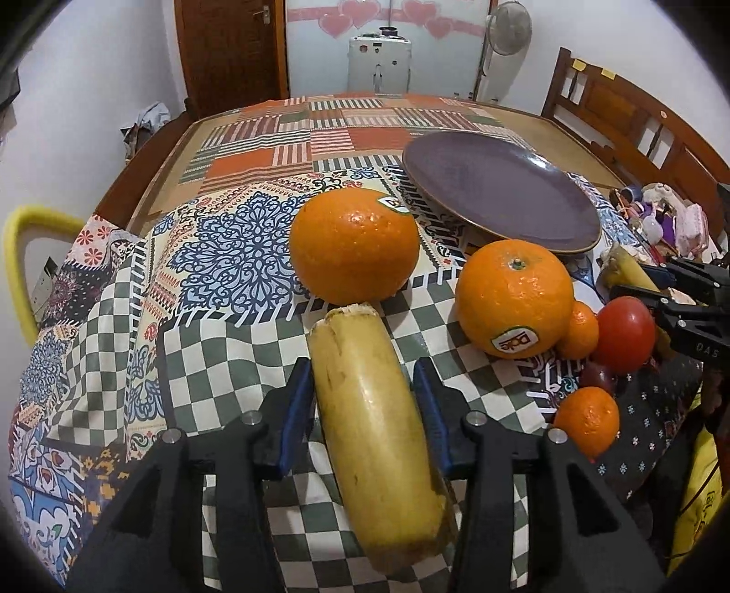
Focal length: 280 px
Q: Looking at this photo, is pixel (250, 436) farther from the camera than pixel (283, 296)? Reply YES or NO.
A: NO.
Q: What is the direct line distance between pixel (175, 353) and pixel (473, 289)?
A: 6.2 inches.
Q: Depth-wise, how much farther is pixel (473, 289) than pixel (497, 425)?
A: 2.0 inches.
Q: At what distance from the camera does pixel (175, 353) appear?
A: 4.9 inches.
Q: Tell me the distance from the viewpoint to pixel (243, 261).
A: 7.0 inches.
